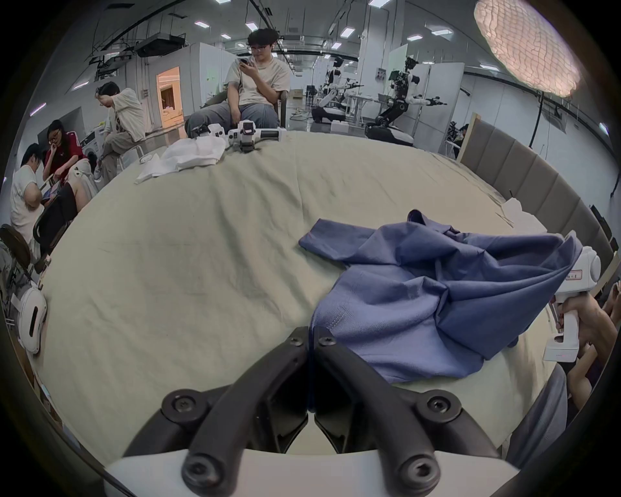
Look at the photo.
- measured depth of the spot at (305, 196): 0.353 m
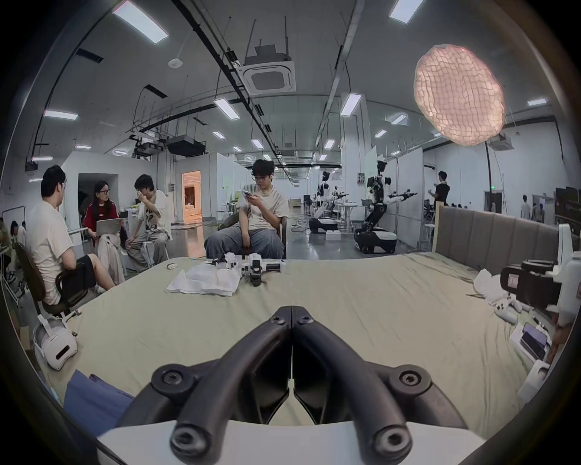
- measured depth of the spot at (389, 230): 3.607 m
